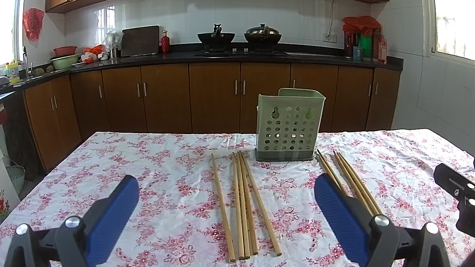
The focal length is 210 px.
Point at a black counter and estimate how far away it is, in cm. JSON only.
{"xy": [229, 55], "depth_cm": 151.5}
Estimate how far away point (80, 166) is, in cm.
38.1
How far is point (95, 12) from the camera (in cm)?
184.0
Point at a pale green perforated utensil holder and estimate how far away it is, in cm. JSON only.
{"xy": [289, 130], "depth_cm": 41.1}
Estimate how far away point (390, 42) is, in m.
1.576
